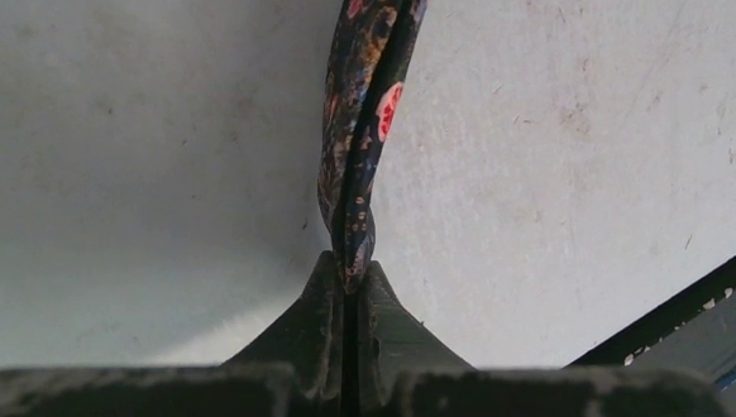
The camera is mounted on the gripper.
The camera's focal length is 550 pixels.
| the surface at x=436, y=18 to the surface at x=108, y=243 straight line | 101mm |
| more distant of the surface at x=436, y=18 / the surface at x=368, y=164 | the surface at x=436, y=18 |
| 3D dist the surface at x=101, y=264 to the surface at x=667, y=100 | 194mm |
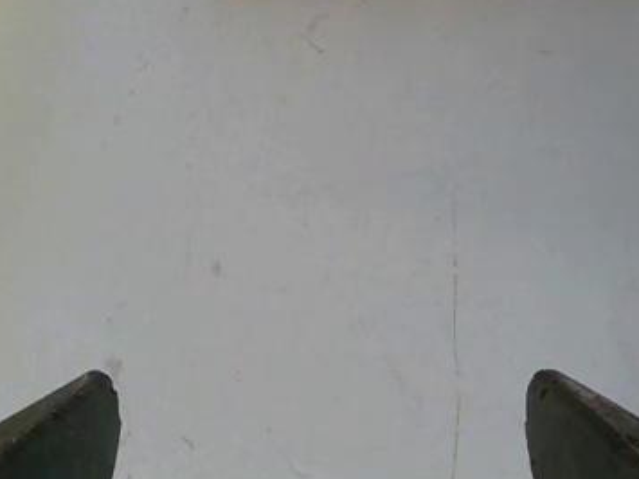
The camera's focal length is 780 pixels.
| the surface at x=76, y=144 to the surface at x=287, y=460 straight line | 203mm |
| more distant of the surface at x=63, y=429 / the surface at x=319, y=26 | the surface at x=319, y=26 |
| 3D dist the surface at x=324, y=121 to the surface at x=434, y=101 | 49mm |
